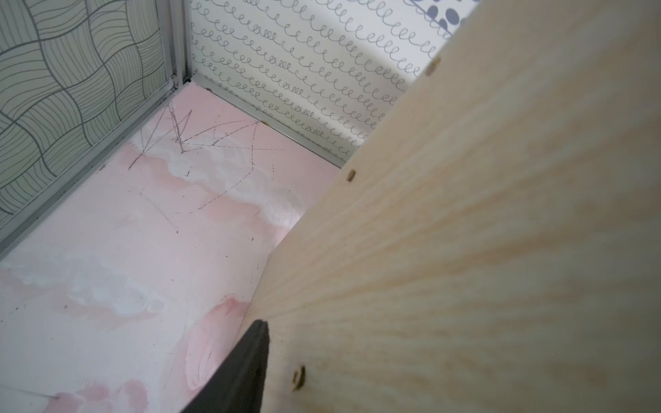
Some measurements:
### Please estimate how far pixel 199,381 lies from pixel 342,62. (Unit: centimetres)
43.3

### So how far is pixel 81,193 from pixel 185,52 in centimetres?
26.8

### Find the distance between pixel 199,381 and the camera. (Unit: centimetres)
25.2

